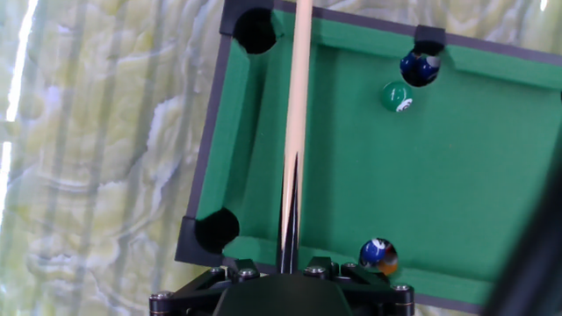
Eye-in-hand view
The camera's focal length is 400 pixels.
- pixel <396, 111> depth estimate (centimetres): 34
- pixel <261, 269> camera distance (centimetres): 34
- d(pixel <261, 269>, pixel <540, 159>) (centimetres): 27
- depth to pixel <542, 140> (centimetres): 35
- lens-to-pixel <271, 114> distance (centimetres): 35
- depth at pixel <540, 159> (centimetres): 36
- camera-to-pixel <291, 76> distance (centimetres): 33
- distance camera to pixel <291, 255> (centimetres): 33
